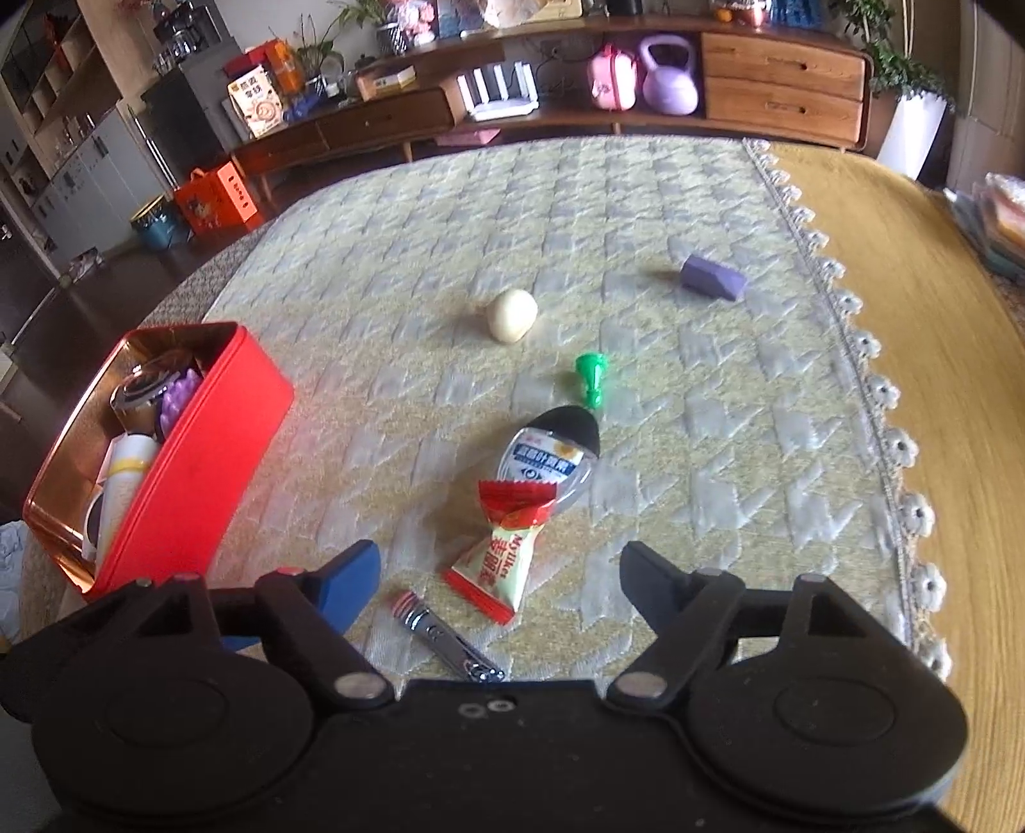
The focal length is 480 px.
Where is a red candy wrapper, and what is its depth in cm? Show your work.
Position in the image: (489, 574)
Edges: (476, 606), (519, 481)
Size in pixels = √((519 - 476)² + (606 - 481)²) = 132 px
Actual size ≈ 5.3 cm
Distance from the camera = focal length × actual size / size in pixels = 480 × 5.3 / 132 = 19.3 cm
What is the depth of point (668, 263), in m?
0.28
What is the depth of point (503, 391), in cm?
24.7
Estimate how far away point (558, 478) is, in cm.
19.3
